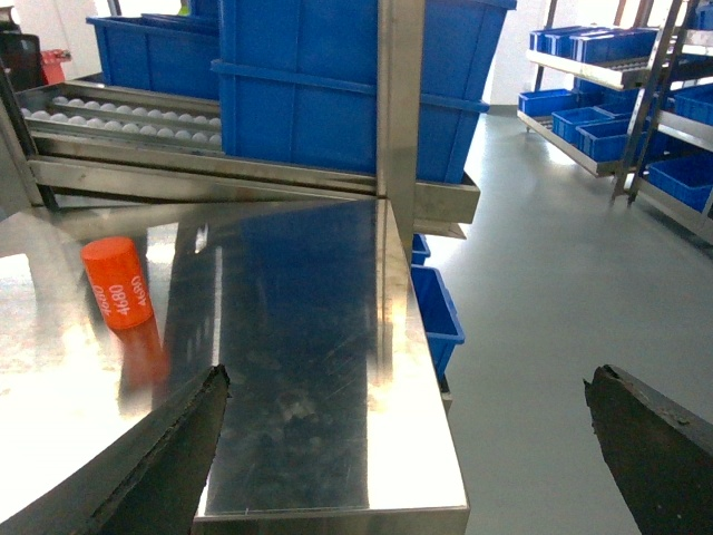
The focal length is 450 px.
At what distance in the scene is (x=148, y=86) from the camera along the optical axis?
1.18 m

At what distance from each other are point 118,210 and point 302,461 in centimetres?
60.6

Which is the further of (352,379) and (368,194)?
(368,194)

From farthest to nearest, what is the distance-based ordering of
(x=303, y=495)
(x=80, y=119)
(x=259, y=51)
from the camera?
(x=80, y=119), (x=259, y=51), (x=303, y=495)

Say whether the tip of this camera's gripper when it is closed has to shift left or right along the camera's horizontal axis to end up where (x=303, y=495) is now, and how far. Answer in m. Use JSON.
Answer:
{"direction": "left", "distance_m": 0.049}

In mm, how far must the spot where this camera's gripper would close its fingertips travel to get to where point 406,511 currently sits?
224

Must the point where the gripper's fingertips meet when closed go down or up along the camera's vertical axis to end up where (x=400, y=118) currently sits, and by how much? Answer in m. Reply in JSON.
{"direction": "up", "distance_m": 0.272}

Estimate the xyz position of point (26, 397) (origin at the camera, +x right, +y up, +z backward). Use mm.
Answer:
(-280, -101, -365)

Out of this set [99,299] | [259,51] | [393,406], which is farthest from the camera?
[259,51]

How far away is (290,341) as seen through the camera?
1.422 feet

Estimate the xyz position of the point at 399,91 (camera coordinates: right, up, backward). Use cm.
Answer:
(5.4, 28.4, -68.2)

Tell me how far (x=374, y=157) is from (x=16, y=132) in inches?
22.96

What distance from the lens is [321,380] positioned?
0.39 m

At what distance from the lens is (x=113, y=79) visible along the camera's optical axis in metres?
1.16

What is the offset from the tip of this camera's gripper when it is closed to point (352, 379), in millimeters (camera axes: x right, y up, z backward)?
(-19, -68, -287)

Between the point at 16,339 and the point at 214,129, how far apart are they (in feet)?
2.39

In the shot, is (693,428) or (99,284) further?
(99,284)

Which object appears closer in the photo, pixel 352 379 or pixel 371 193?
pixel 352 379

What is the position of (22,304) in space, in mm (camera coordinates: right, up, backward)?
(-375, -32, -484)

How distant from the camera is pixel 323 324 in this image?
0.46 meters

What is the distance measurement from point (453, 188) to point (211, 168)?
0.44 metres

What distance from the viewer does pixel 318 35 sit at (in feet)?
2.38

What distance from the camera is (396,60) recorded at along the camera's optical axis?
2.166 ft

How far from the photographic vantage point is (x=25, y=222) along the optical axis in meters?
0.69

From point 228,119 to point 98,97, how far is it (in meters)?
0.56

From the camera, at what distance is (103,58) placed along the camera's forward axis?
3.684 feet

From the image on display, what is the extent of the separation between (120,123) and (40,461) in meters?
0.93
